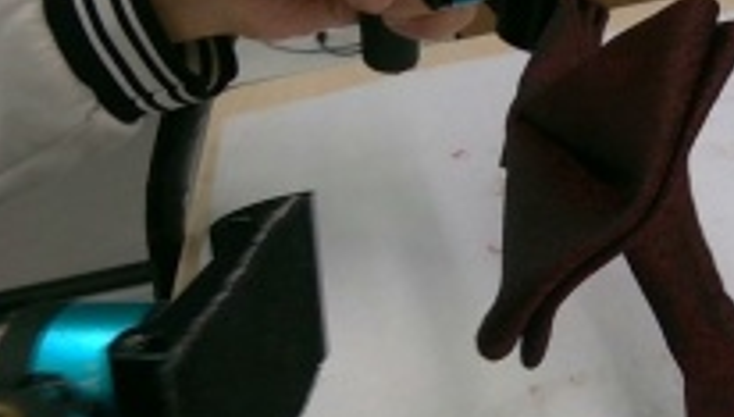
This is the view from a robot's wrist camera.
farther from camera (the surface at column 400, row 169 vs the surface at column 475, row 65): the surface at column 475, row 65
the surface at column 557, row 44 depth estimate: 7 inches
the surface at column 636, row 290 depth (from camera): 13 inches
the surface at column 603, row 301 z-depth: 13 inches
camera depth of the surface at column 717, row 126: 16 inches
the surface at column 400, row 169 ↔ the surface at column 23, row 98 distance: 8 inches
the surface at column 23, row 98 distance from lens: 13 inches
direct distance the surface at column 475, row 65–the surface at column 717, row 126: 7 inches
